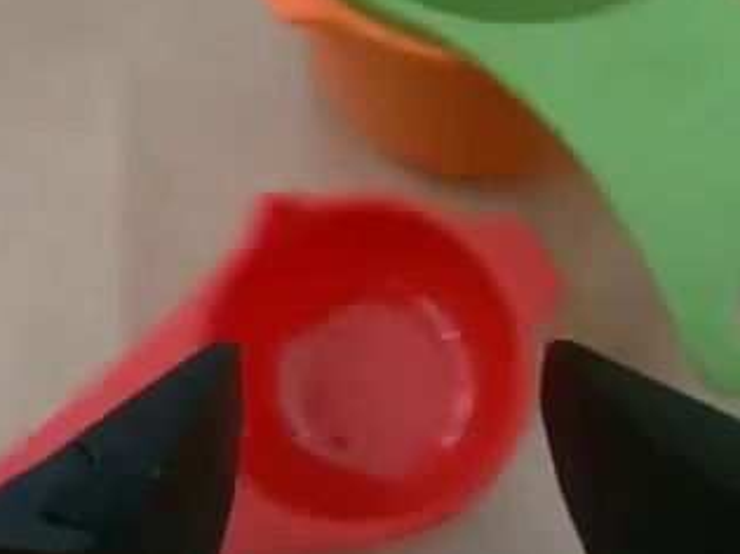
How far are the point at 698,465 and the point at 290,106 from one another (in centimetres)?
14.0

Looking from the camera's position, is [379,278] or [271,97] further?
[271,97]

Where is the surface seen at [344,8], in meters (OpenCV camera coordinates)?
(-0.005, -0.048, 0.135)

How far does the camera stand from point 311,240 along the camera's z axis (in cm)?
14.5

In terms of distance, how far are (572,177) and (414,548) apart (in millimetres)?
91

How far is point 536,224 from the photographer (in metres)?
0.175

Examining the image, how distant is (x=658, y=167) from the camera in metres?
0.125

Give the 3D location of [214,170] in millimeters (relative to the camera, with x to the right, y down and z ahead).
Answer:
(-37, -26, 180)

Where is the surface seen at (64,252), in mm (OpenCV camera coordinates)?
(-71, -6, 172)

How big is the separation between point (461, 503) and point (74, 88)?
14.1cm

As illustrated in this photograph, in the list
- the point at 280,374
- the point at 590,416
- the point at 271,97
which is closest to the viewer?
the point at 590,416

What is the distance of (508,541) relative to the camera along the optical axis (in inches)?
5.85

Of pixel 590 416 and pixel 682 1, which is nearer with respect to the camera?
pixel 590 416

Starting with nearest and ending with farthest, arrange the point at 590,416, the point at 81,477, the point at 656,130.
the point at 81,477 → the point at 590,416 → the point at 656,130

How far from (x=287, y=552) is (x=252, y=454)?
1.9 cm

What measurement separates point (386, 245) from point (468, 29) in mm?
42

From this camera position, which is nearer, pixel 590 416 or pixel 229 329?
pixel 590 416

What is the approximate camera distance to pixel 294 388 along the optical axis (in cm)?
15.2

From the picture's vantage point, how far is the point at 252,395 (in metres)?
0.144

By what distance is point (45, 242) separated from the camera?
0.566 ft

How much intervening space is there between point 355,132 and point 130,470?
12.9cm

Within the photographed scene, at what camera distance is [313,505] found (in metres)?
0.126

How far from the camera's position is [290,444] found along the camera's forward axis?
14.5cm
